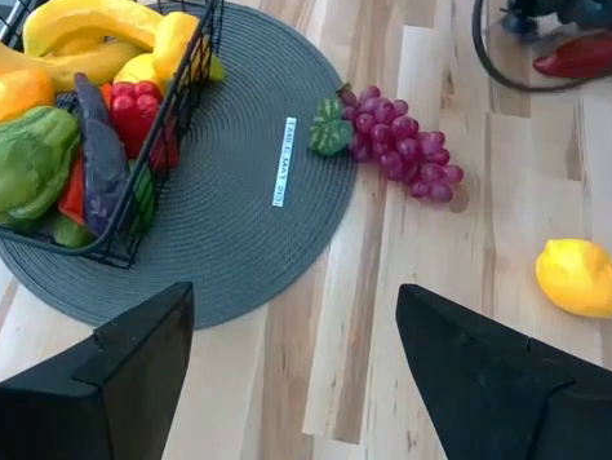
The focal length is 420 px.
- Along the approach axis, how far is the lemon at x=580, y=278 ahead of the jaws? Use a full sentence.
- The fingertips would draw level with the lemon at x=580, y=278 after a forward move of 18.6 centimetres.
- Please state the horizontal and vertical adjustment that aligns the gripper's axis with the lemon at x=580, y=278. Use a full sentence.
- Aligning the claw with the lemon at x=580, y=278 in the gripper frame takes 22.6 centimetres right and 8.5 centimetres down.
